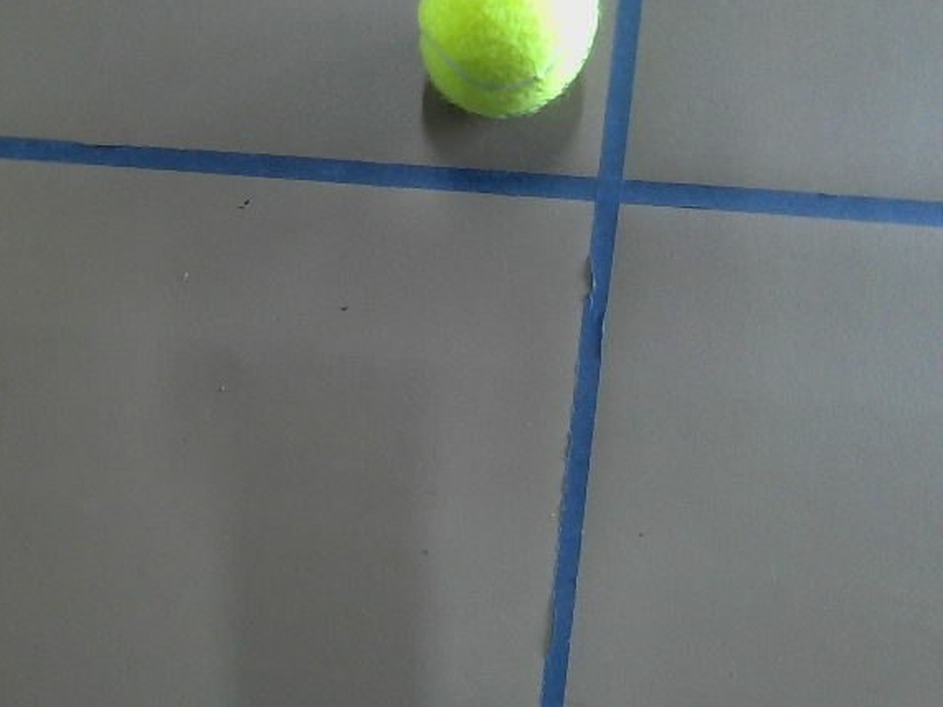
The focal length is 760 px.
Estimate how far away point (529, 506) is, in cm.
33.8
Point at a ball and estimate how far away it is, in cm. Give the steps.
Location: (501, 53)
Endpoints: (421, 56), (587, 56)
Size in pixels = 587 - 421 = 166 px
Real size: about 6.2 cm
Depth = focal length * real size / size in pixels = 760 * 6.2 / 166 = 28.4 cm
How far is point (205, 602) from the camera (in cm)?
35.6
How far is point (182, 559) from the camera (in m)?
0.36
